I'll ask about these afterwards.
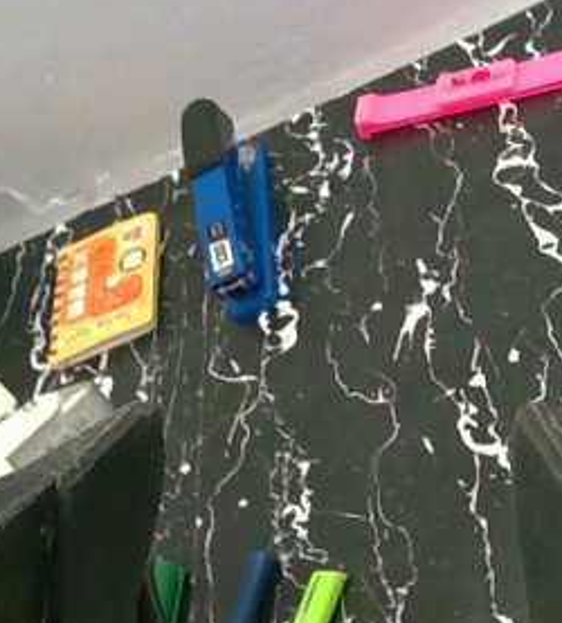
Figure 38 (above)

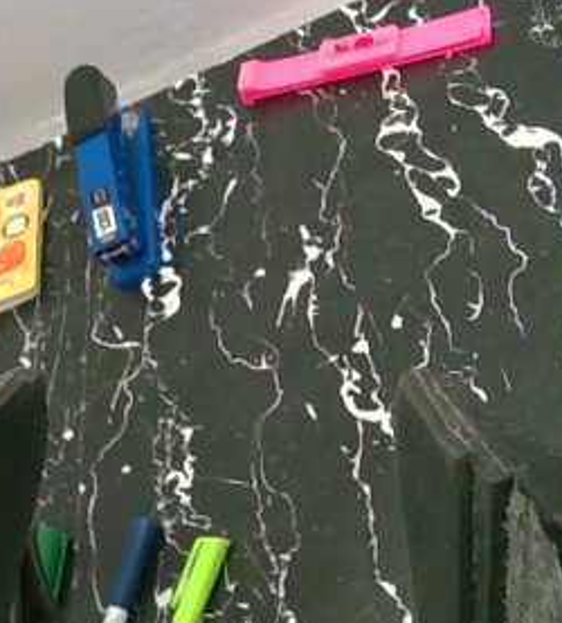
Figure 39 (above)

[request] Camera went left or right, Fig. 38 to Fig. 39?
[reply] Right
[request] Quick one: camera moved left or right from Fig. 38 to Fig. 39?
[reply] Right
